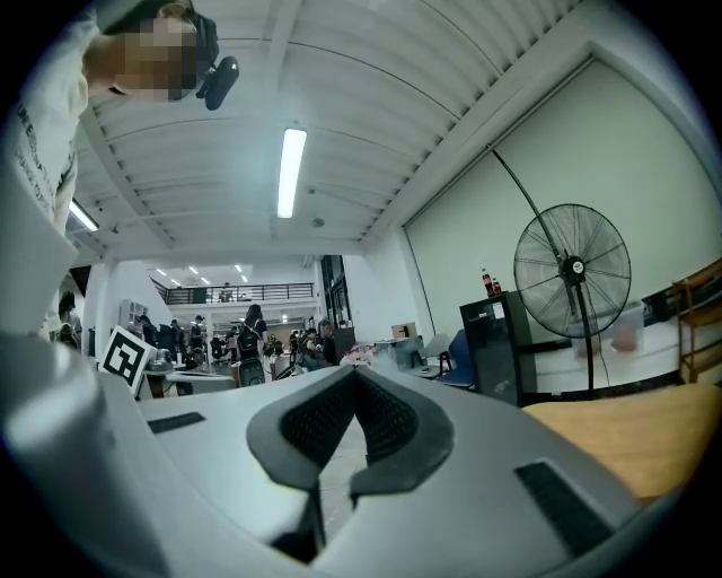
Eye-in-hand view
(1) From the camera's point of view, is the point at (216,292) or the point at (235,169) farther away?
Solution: point at (216,292)
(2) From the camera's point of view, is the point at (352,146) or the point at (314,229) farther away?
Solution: point at (314,229)
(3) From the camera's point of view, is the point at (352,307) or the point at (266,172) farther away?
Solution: point at (352,307)
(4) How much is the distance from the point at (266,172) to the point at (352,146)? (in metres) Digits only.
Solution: 1.04
